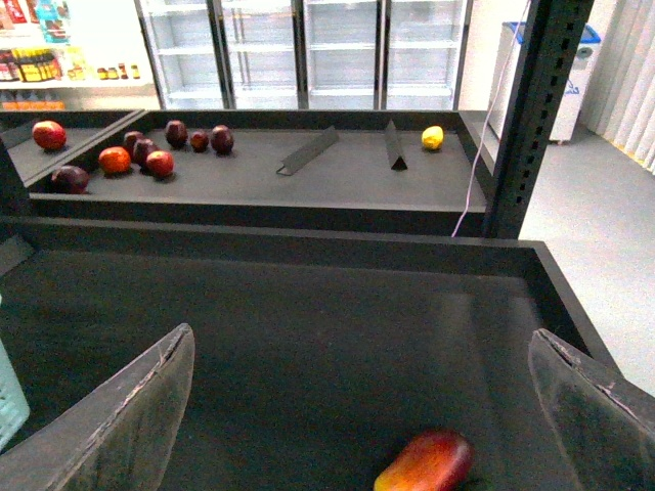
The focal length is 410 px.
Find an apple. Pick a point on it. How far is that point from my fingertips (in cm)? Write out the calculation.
Where the fingertips would meet: pixel (359, 341), depth ~ 10.0 cm
Apple: pixel (48, 133), depth ~ 138.0 cm
Ahead = object depth - fingertip depth = 138.0 - 10.0 = 128.0 cm
Right of the fingertips ~ -96.3 cm
Down from the fingertips ~ -42.3 cm
Distance = sqrt(ahead**2 + right**2 + down**2) = sqrt(128.0**2 + (-96.3)**2 + (-42.3)**2) = 165.7 cm
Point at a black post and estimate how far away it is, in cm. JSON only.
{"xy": [556, 23], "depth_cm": 57.4}
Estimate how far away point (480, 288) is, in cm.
75.8
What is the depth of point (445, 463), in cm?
43.3
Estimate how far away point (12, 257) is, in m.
0.84
